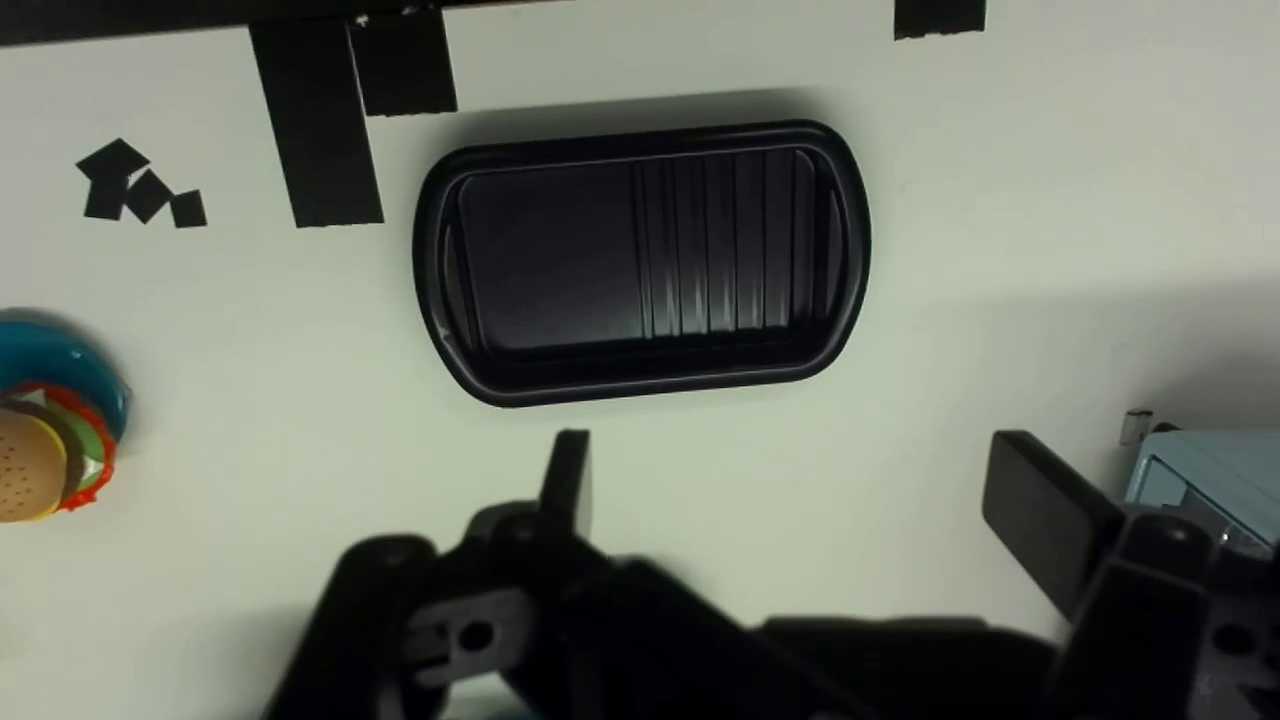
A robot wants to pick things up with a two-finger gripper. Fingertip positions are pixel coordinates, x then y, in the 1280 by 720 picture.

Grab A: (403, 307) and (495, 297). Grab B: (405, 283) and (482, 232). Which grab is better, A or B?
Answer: A

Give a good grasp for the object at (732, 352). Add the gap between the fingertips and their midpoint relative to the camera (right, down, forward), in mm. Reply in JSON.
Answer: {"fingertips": [[652, 329], [658, 402]], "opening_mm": 50, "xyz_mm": [8, 3, 465]}

